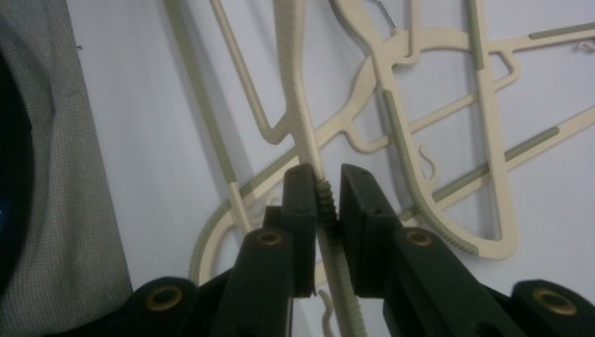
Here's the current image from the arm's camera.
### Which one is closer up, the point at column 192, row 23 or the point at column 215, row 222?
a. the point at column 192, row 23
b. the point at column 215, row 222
b

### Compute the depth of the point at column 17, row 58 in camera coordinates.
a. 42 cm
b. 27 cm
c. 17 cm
b

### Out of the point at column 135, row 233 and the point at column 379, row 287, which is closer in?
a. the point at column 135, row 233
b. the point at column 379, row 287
b

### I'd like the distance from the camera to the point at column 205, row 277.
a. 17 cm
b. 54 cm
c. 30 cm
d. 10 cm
a

